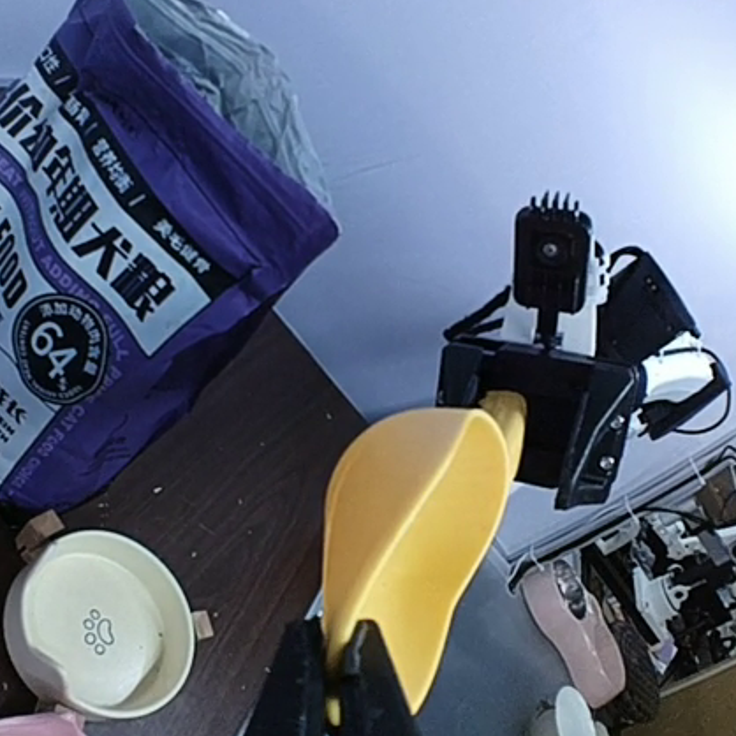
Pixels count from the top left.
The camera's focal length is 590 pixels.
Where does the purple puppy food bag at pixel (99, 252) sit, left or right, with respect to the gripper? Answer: left
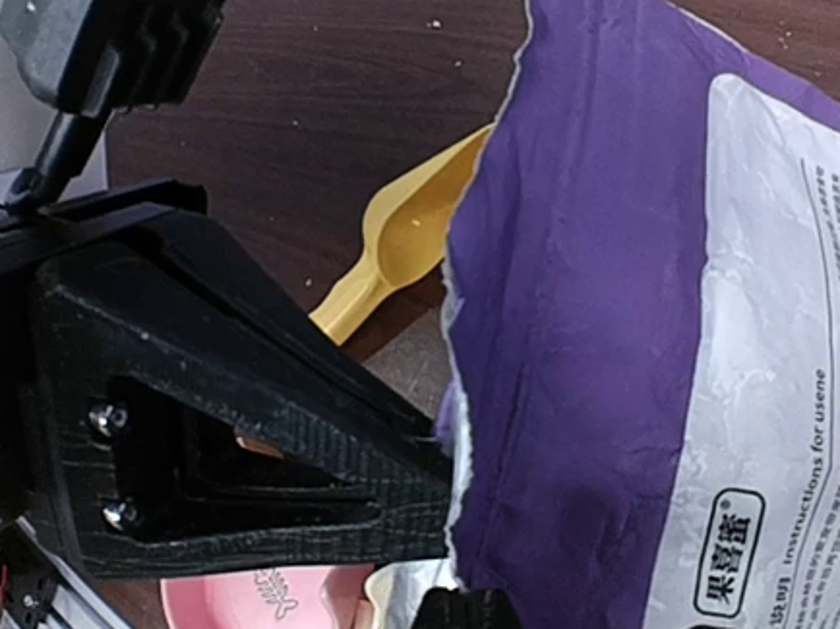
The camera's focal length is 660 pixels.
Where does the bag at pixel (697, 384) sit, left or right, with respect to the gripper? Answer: right
